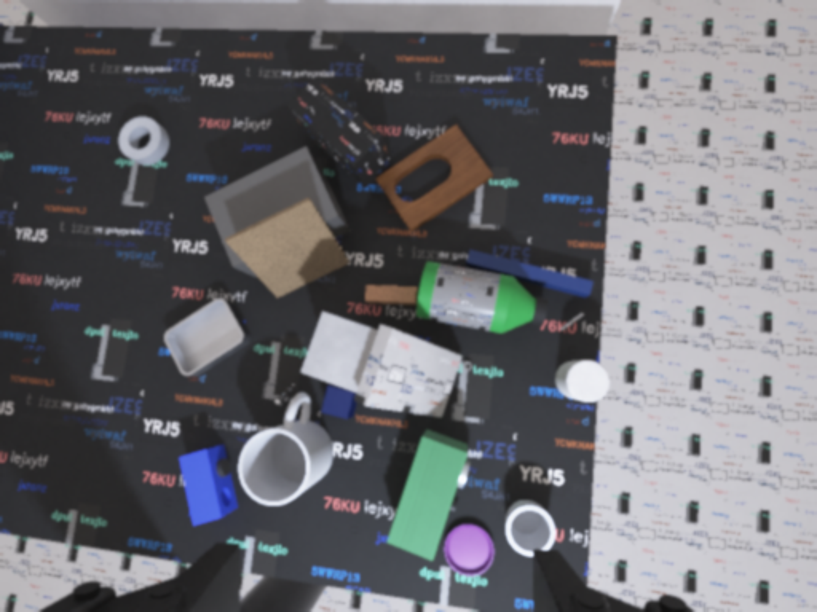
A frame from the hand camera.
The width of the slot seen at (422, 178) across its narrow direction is 4.0 cm.
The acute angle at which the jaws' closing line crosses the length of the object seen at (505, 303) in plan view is 11°.
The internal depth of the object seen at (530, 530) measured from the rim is 4.1 cm.
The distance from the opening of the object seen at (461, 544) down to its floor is 0.7 cm.
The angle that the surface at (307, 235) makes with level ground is 62°.
